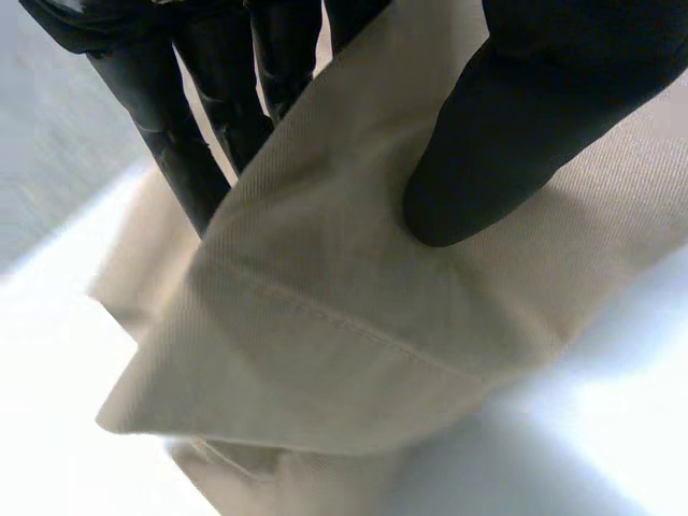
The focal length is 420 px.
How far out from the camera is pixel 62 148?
623 mm

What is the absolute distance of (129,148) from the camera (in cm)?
67.2

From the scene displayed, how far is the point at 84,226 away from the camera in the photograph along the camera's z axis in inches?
26.41

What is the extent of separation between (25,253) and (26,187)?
0.332 feet

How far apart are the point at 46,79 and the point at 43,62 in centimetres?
2.0

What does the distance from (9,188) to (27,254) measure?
0.329 ft

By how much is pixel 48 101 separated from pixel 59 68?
0.161 feet

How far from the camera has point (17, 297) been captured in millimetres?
522

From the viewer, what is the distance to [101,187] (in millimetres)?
669

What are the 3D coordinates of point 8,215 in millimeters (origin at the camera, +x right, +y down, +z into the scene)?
(-495, -68, 614)

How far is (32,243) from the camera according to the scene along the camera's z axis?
64.3 centimetres

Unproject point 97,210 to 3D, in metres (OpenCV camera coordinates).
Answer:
(-0.399, -0.083, 0.675)

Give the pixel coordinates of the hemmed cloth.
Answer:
(345, 321)

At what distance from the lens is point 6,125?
1.902 feet

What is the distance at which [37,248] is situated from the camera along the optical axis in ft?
2.094
